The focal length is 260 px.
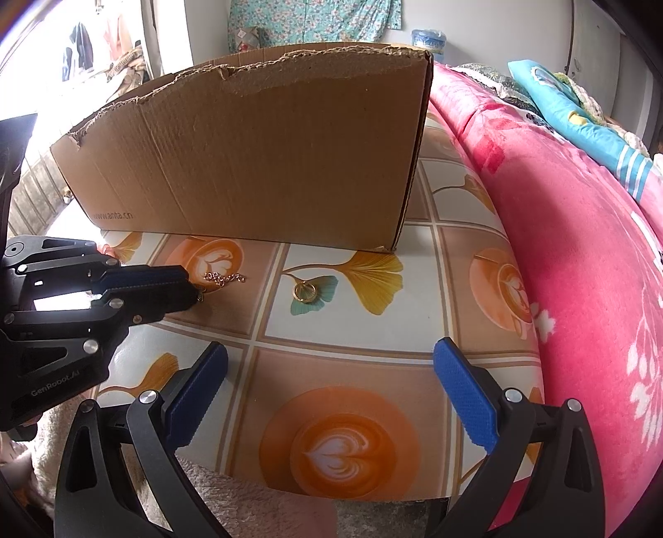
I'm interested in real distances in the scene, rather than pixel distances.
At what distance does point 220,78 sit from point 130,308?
0.109m

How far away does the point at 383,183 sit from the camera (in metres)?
0.111

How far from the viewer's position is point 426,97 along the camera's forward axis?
75 mm

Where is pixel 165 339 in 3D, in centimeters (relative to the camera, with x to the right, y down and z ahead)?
(-9.2, 3.7, 11.9)

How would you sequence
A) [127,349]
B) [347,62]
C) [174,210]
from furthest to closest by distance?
[174,210]
[127,349]
[347,62]

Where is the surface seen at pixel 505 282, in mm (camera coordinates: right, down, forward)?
(111, 5, 133)

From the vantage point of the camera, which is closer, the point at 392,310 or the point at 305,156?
the point at 305,156

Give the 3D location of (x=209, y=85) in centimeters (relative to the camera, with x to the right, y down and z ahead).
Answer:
(-5.0, -8.0, 7.7)

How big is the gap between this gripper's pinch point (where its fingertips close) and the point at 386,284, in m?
0.044

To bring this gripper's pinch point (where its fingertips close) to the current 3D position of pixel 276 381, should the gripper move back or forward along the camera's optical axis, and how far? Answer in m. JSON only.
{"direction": "back", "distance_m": 0.022}

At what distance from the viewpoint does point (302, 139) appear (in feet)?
0.322

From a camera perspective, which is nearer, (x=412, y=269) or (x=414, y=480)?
(x=414, y=480)

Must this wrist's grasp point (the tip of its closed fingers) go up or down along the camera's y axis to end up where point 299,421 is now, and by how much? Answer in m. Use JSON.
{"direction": "down", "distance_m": 0.027}

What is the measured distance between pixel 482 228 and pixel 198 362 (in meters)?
0.193

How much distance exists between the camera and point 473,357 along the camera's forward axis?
0.351 ft

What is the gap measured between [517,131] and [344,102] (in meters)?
0.300

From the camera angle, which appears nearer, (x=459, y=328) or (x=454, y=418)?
(x=454, y=418)

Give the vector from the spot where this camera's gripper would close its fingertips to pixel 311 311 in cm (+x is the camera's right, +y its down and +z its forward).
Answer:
(-1.0, -1.7, 0.0)

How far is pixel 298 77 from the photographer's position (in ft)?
0.245

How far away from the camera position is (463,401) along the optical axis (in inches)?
2.98

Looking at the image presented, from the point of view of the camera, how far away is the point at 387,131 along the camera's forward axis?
90mm

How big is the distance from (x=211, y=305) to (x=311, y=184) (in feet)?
0.280

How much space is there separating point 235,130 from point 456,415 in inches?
6.39

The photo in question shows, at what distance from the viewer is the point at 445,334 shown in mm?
116

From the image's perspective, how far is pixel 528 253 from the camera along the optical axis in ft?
0.545

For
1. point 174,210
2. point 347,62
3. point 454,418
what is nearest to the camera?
point 347,62

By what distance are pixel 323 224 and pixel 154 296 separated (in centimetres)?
9.8
